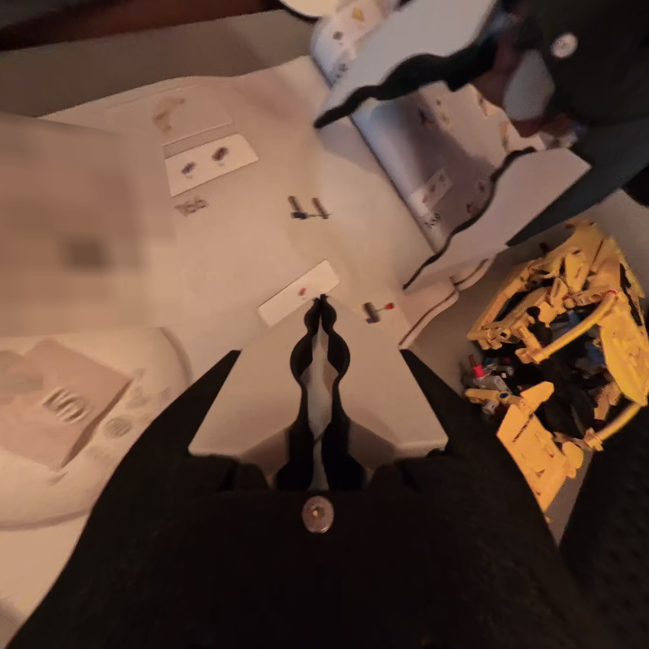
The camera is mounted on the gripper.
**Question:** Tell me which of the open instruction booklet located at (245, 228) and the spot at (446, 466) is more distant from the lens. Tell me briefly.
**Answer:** the open instruction booklet located at (245, 228)

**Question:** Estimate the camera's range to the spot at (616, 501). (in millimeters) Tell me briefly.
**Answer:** 242 mm or so.

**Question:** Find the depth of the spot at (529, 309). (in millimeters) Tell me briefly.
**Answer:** It's roughly 181 mm from the lens.

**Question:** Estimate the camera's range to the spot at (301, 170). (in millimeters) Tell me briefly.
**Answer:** I'd estimate 160 mm.

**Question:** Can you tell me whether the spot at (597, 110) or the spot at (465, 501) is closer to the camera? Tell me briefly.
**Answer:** The spot at (465, 501), by the look of it.

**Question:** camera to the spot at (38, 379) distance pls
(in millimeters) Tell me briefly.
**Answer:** 104 mm from the camera.

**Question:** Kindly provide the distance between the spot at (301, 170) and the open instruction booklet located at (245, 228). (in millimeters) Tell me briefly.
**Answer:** approx 52 mm

